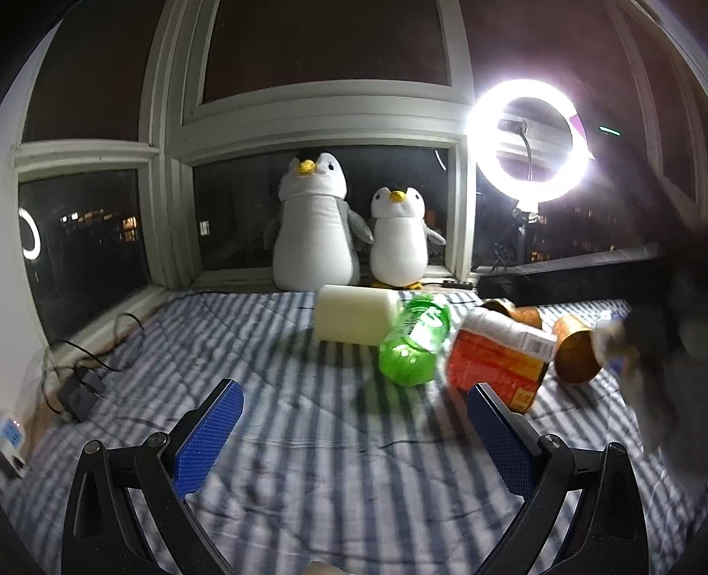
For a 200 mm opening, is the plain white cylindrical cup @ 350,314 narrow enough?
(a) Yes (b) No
a
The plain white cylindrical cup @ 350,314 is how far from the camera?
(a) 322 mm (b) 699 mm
a
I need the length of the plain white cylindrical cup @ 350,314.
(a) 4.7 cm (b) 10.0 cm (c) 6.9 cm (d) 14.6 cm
b
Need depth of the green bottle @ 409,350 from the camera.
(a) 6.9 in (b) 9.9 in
b
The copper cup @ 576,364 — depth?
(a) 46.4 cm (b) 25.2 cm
b
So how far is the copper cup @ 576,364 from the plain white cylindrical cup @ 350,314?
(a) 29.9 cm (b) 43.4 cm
a
